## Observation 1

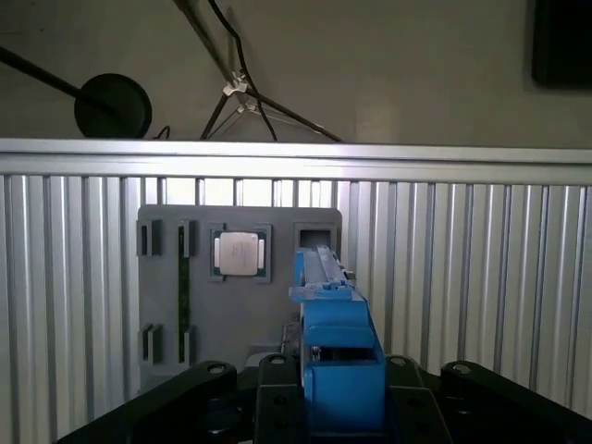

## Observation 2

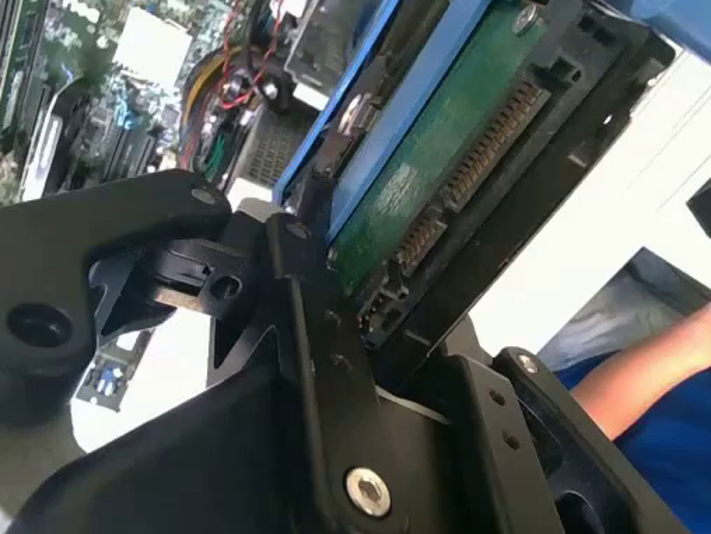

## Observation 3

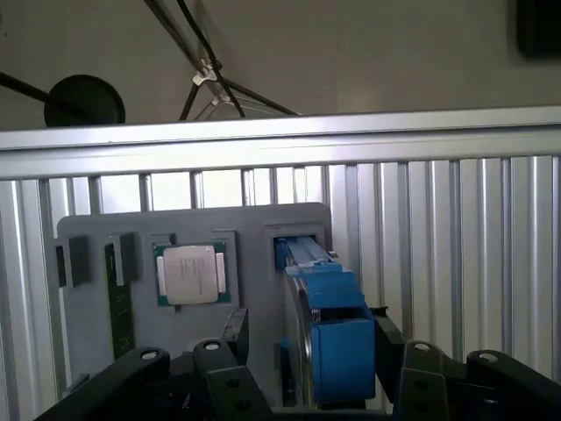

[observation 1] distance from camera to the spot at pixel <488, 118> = 1187 mm
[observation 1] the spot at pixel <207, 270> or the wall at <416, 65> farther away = the wall at <416, 65>
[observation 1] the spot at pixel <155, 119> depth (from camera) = 1194 mm
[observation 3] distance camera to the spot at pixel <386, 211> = 266 mm
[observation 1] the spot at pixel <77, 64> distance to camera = 1183 mm
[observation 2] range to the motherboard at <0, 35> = 378 mm
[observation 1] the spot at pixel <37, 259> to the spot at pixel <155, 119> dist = 923 mm
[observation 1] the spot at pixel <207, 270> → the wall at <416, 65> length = 1094 mm
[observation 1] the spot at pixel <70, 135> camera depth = 1202 mm
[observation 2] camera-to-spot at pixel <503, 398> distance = 97 mm
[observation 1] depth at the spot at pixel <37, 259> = 377 mm
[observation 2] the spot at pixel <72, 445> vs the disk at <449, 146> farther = the disk at <449, 146>
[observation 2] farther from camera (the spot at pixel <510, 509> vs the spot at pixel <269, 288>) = the spot at pixel <269, 288>
